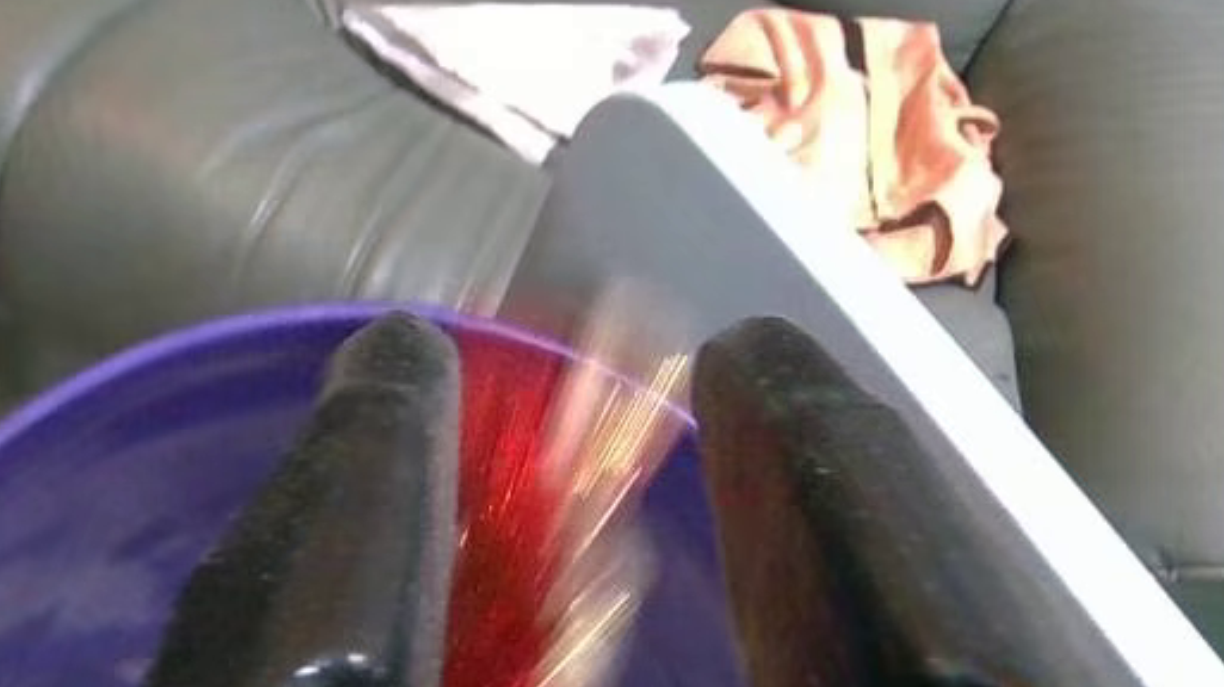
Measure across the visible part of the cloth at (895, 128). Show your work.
Physical span ≈ 22.3 cm
Edge pixels: (777, 10), (1005, 238)
Apparent span = √((1005 - 777)² + (238 - 10)²) = 322 px
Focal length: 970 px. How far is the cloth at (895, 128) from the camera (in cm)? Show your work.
Depth = focal length · physical span / apparent span = 970 · 22.3 / 322 = 67.2 cm
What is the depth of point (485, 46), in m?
0.62
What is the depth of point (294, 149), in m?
0.52
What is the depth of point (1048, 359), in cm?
54.7
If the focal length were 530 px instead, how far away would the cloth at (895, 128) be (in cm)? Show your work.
Depth = focal length · physical span / apparent span = 530 · 22.3 / 322 = 36.7 cm
